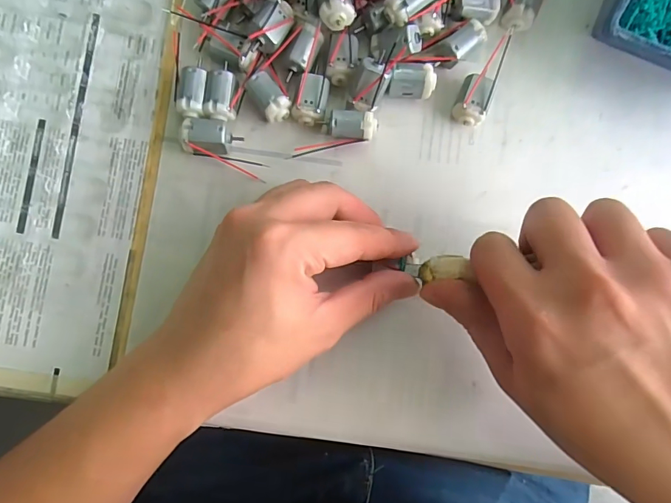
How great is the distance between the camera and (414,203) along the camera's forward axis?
0.870ft

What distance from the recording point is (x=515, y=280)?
0.185 meters

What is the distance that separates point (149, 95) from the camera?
26.5 cm

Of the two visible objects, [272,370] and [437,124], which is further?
[437,124]

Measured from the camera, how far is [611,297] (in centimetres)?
16.4

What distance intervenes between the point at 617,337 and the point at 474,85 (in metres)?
0.160

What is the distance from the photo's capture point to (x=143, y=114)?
0.264 meters

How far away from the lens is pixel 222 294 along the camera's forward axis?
191 millimetres

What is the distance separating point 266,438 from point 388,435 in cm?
15.2

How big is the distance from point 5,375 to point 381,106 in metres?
0.270

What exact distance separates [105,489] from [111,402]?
4.2cm

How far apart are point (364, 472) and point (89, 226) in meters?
0.296

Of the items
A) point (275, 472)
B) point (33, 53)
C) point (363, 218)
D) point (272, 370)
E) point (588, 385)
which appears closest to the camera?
point (588, 385)

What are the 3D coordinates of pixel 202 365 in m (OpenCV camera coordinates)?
(-0.057, 0.049, 0.190)

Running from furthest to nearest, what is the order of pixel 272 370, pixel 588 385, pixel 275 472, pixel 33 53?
1. pixel 275 472
2. pixel 33 53
3. pixel 272 370
4. pixel 588 385

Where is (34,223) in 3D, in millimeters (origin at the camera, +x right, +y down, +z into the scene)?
(-176, -16, 257)

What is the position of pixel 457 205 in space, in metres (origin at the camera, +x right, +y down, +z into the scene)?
(0.074, -0.028, 0.266)

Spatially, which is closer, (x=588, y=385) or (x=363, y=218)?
(x=588, y=385)

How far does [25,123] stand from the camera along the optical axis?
259 millimetres

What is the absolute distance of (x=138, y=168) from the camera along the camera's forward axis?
26.1cm

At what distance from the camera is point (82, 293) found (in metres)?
0.253

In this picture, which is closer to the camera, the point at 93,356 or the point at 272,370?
the point at 272,370

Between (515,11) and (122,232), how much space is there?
26.7 centimetres
